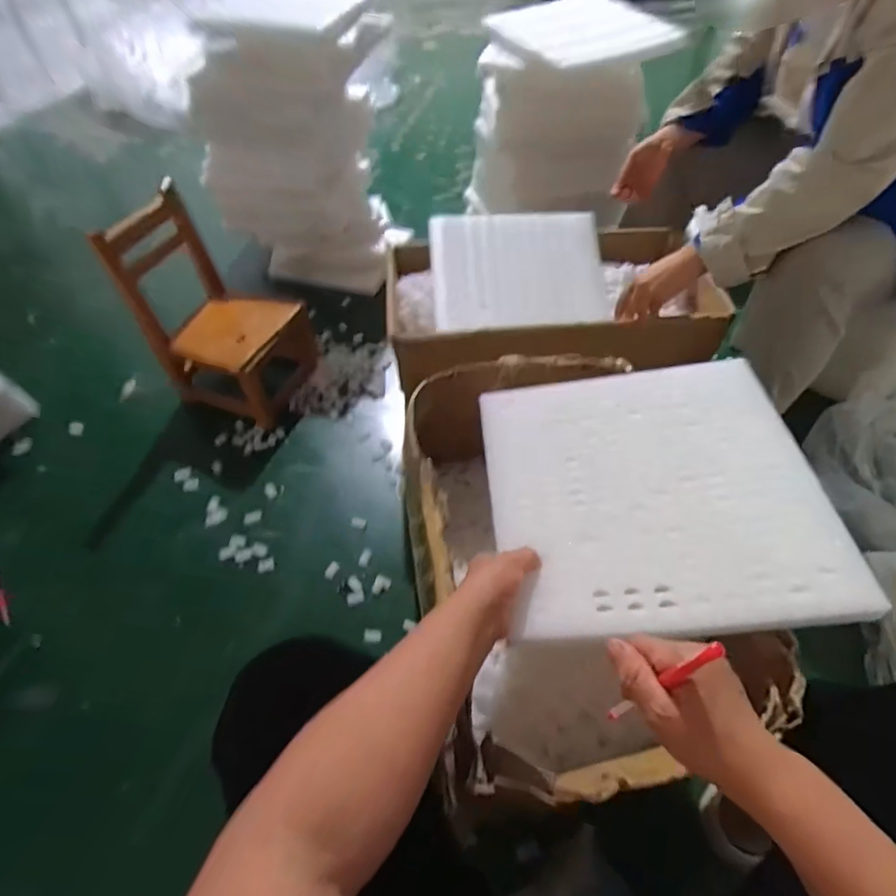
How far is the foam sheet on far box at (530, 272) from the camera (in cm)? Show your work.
Edges: (431, 272), (603, 272)
Real span ≈ 35.0 cm
Span in pixels = 603 - 431 = 172 px
Focal length ≈ 520 px
Depth = focal length × real span / span in pixels = 520 × 35.0 / 172 = 105.8 cm
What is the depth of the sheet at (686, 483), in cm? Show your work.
Edges: (492, 529), (849, 532)
Real span ≈ 39.3 cm
Span in pixels = √((849 - 492)² + (532 - 529)²) = 357 px
Depth = focal length × real span / span in pixels = 520 × 39.3 / 357 = 57.2 cm
